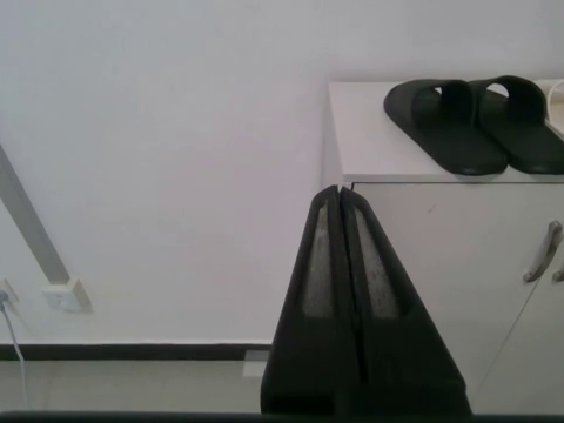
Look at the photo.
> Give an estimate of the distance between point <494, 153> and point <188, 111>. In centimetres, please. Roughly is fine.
~40 cm.
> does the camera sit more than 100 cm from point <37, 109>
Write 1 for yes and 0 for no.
0
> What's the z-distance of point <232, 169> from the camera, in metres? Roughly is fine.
~0.60 m.
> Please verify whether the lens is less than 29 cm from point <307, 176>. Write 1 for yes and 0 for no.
0
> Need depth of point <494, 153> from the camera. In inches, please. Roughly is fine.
~12 in.
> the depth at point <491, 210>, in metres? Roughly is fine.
~0.33 m.
